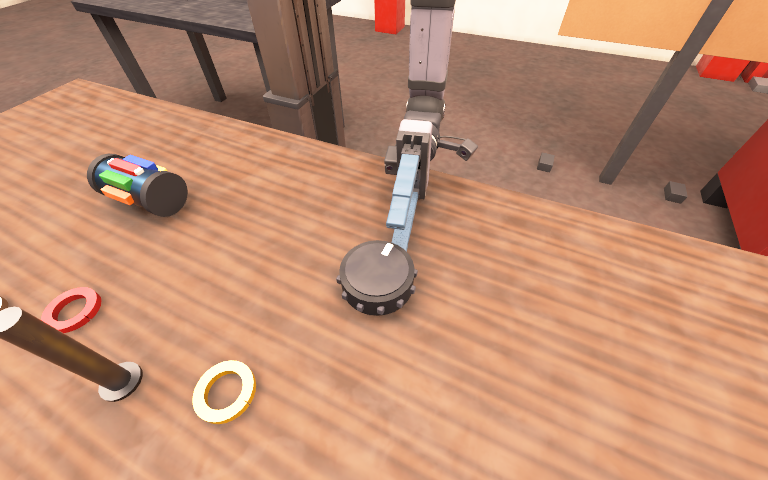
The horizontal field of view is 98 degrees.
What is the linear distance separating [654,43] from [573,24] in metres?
0.31

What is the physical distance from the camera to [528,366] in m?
0.40

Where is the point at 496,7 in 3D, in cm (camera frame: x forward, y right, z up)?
(294.6, 98.8, 204.2)

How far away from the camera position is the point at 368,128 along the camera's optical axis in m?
2.15

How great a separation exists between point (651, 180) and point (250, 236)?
210.0 centimetres

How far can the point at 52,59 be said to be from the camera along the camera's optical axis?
2.89m

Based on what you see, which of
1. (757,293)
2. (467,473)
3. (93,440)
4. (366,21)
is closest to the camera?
(467,473)

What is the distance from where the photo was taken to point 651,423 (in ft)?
1.19

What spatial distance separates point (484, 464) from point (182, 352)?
1.218ft

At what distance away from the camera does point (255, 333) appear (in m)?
0.43

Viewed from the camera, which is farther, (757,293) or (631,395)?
(757,293)

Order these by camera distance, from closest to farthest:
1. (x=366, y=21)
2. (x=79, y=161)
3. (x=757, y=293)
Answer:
(x=757, y=293) → (x=79, y=161) → (x=366, y=21)

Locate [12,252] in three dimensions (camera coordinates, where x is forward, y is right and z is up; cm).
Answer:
(52.2, -57.9, -1.9)

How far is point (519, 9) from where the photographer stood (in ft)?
9.48

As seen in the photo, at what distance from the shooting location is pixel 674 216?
1.63m

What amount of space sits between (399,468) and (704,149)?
259.8 cm

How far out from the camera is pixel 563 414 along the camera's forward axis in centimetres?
36.8

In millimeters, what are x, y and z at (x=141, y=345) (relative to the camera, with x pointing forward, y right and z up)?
(423, -306, -133)

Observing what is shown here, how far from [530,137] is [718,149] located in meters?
1.07

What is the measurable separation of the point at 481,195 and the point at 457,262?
6.28 inches

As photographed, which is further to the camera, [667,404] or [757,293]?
[757,293]

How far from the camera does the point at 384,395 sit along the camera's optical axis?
383 mm

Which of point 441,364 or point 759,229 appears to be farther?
point 759,229
